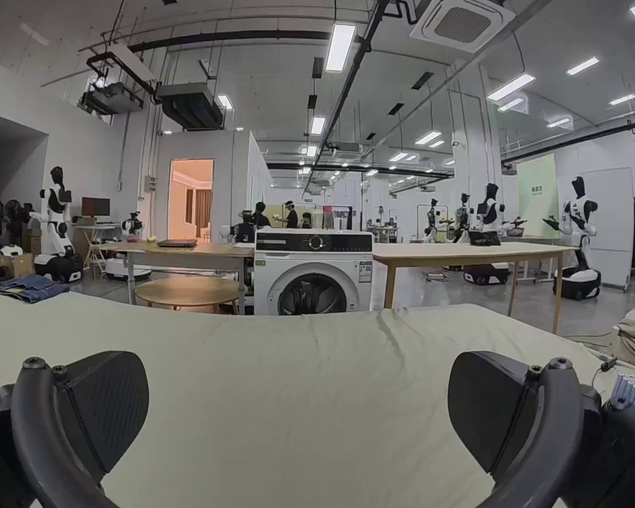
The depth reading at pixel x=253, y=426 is 0.36 meters.
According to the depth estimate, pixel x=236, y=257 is 1.43 meters from the camera.
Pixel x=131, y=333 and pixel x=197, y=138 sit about 6.36 meters from each other.
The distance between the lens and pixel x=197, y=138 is 5.69 meters.
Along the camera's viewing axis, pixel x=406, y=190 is 7.77 meters out.
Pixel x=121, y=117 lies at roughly 4.61 meters from the camera.
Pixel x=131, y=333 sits 0.62 meters from the camera.
